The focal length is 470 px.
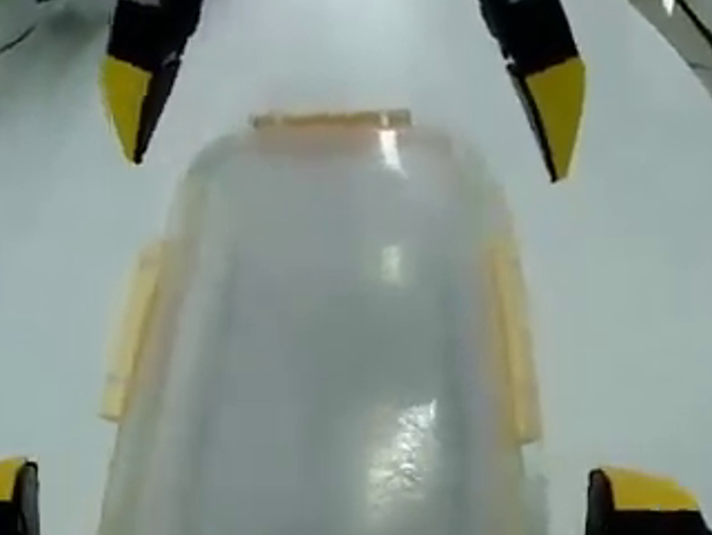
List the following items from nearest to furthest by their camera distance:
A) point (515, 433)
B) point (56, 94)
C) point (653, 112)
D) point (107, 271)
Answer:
point (515, 433) → point (107, 271) → point (653, 112) → point (56, 94)

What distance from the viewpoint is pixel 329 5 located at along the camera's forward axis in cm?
37.8

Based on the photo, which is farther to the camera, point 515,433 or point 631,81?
point 631,81

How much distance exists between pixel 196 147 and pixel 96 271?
0.333 ft

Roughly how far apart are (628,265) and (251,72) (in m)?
0.28

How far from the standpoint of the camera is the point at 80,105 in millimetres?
324

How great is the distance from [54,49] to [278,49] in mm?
288

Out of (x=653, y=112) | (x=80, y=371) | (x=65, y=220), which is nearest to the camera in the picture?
(x=80, y=371)

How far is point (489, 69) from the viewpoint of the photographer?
308 mm

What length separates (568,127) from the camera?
138mm

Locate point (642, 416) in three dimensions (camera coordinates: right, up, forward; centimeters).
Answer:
(12.7, -6.5, 17.2)

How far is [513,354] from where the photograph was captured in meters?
0.19

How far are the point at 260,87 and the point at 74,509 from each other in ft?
0.93

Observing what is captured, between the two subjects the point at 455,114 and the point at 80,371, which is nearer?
the point at 80,371

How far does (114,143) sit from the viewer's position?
290mm

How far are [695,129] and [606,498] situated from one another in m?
0.31

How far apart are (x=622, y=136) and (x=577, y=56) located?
0.594 ft

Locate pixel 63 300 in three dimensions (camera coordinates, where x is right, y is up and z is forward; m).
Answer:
(-0.159, -0.019, 0.220)

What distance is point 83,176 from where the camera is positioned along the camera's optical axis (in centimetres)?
27.4

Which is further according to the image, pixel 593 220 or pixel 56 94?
pixel 56 94

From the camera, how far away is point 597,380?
183 millimetres

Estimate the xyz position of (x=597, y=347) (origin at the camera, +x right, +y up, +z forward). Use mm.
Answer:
(110, -36, 191)

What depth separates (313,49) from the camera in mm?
334
